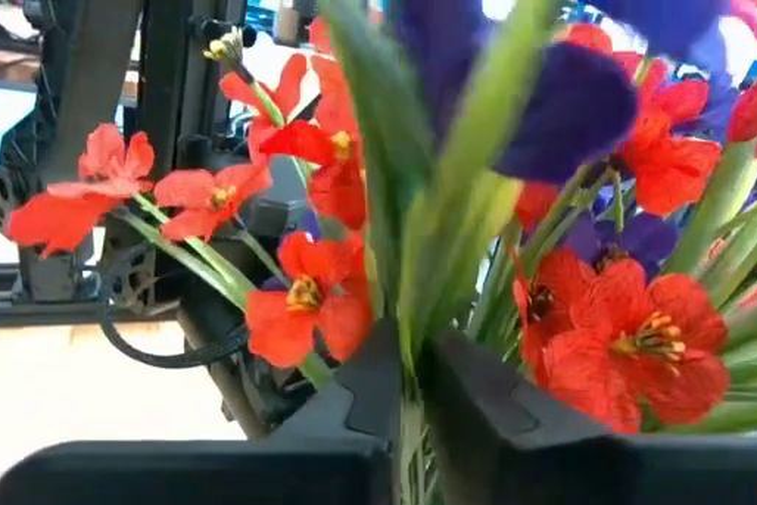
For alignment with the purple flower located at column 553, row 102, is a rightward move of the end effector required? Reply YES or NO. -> YES
